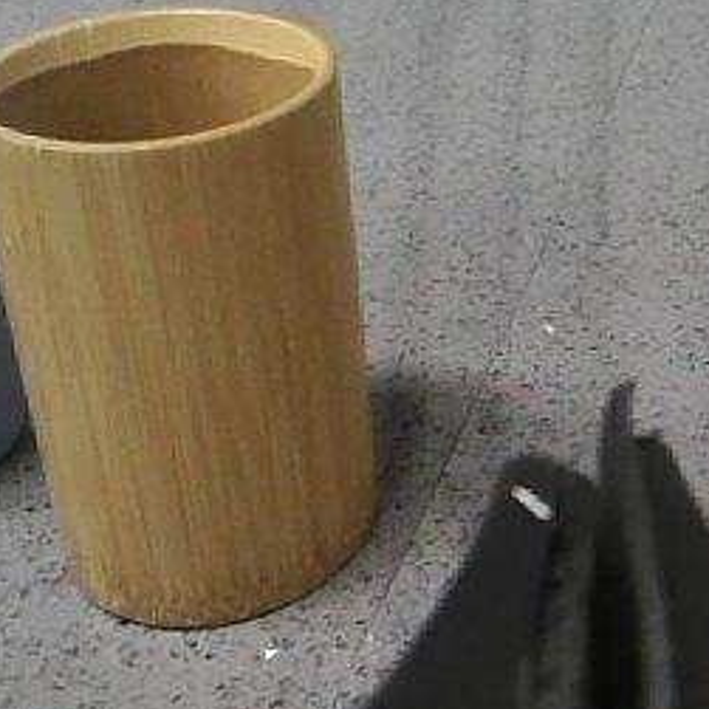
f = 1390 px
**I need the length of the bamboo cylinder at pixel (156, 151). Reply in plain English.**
I'd say 14.9cm.

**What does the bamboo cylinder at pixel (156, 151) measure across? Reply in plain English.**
Probably around 7.7cm.

